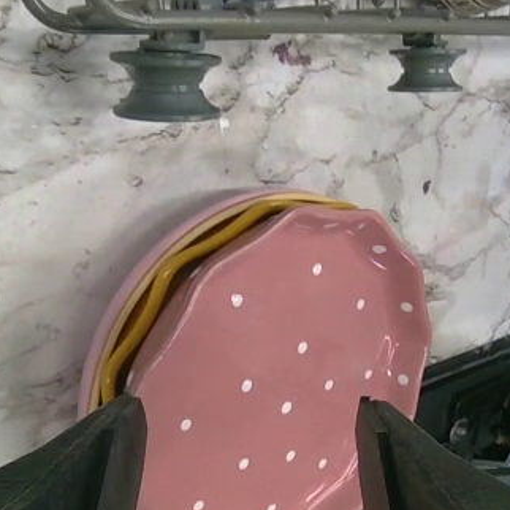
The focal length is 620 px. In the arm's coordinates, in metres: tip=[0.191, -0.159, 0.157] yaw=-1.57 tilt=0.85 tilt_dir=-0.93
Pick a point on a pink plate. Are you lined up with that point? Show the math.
Pink plate: at (301, 319)
Where the gripper would land, going straight down: (16, 274)
Offset right in the image ≈ 0.111 m
Offset up in the image ≈ -0.035 m
Image right, in the arm's axes = (cos(yaw), sin(yaw)) = (cos(-1.57), sin(-1.57)) = (0.001, -1.000)
Image up, in the arm's axes = (-sin(yaw), cos(yaw)) = (1.000, 0.001)
Move = offset right × image right + offset up × image up = 0.111 × (0.001, -1.000) + (-0.035) × (1.000, 0.001) = (-0.035, -0.111) m
Goal = tip + move = (0.191, -0.159) + (-0.035, -0.111) = (0.156, -0.270) m
Distance to move = √((-0.035)² + (-0.111)²) = 0.116 m
Lined up (within 0.02 m)? 0.116 ≥ 0.02, so no
